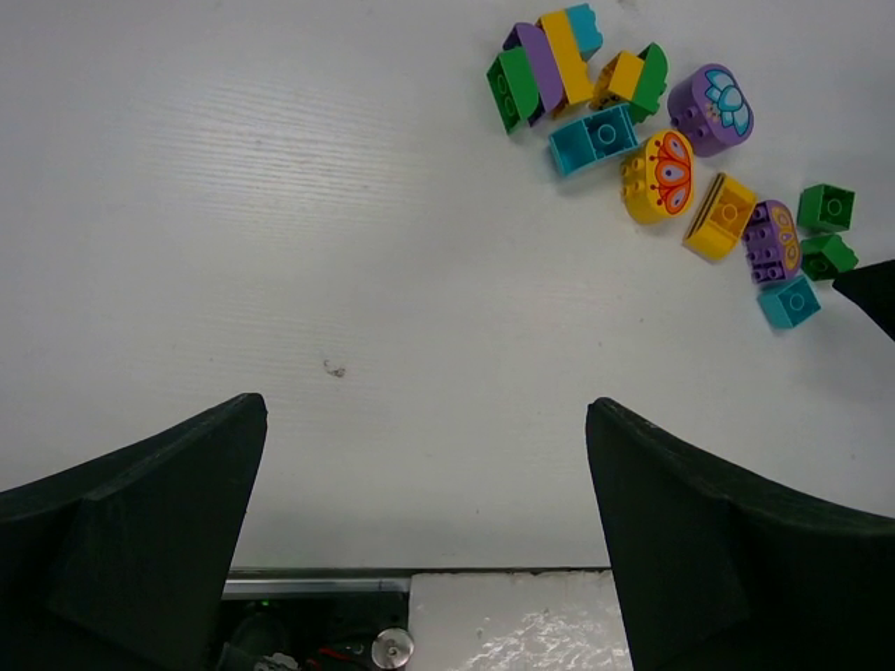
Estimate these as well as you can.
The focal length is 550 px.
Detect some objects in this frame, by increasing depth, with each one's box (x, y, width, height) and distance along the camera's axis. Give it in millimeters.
- green toy block: [487, 46, 53, 87]; 365 mm
- purple toy block: [503, 22, 62, 104]; 368 mm
- blue toy block: [550, 103, 89, 75]; 370 mm
- yellow toy block: [537, 10, 56, 106]; 373 mm
- blue toy block: [565, 4, 39, 58]; 374 mm
- yellow toy block: [590, 50, 53, 59]; 380 mm
- green toy block: [631, 43, 37, 81]; 385 mm
- yellow toy block: [621, 130, 74, 95]; 388 mm
- purple toy block: [667, 64, 87, 93]; 395 mm
- purple toy block: [743, 200, 58, 85]; 410 mm
- yellow toy block: [684, 173, 73, 87]; 417 mm
- green toy block: [797, 185, 57, 48]; 424 mm
- blue toy block: [758, 275, 63, 54]; 425 mm

